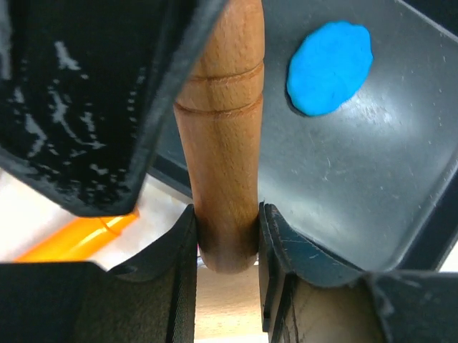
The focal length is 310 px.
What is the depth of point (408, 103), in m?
0.262
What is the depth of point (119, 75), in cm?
4.6
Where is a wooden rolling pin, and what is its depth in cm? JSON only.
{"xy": [219, 100], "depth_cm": 8.5}
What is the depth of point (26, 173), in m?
0.052
